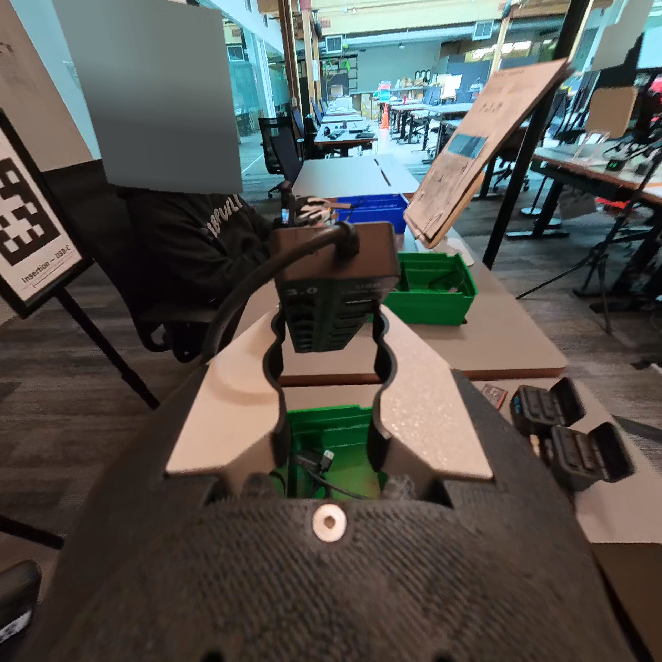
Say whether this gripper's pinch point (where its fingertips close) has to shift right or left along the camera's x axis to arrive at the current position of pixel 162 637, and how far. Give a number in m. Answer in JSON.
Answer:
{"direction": "left", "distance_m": 0.023}

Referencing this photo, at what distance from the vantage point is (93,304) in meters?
2.260

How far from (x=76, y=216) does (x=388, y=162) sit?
2047 mm

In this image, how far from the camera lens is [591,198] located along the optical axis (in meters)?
2.516

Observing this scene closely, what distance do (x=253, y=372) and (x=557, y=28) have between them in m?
7.918

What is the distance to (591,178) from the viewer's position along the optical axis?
177.9 cm

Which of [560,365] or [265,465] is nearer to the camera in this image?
[265,465]

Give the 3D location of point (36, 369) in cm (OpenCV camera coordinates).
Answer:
(-182.7, 24.0, 172.0)

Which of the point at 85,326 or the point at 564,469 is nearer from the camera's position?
the point at 564,469

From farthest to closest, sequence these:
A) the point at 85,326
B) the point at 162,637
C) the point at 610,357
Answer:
the point at 610,357
the point at 85,326
the point at 162,637

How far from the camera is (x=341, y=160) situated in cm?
233.1

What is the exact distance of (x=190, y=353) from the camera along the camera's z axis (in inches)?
40.86

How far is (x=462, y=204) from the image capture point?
0.744 m

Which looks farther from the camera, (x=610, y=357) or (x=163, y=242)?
(x=610, y=357)

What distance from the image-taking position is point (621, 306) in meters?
1.771

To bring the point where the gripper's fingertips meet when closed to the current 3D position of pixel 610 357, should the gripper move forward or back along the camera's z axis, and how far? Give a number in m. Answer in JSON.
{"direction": "forward", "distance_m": 1.368}

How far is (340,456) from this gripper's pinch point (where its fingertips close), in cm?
39.2

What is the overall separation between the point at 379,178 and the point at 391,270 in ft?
6.413

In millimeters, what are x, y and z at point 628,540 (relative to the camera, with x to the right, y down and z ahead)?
(391, 276, 365)

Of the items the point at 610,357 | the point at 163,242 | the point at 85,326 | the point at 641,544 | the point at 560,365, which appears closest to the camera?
the point at 641,544

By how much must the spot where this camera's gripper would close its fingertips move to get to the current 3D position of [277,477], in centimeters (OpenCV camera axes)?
(-8.5, 24.6, 28.6)

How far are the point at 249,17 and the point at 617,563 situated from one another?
294.21 inches

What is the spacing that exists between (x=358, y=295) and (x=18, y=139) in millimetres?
843

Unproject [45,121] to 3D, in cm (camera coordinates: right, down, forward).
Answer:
(-275.7, -201.8, 268.1)

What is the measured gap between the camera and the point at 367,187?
1.643 meters

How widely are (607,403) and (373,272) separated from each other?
181.3cm

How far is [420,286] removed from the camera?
2.748ft
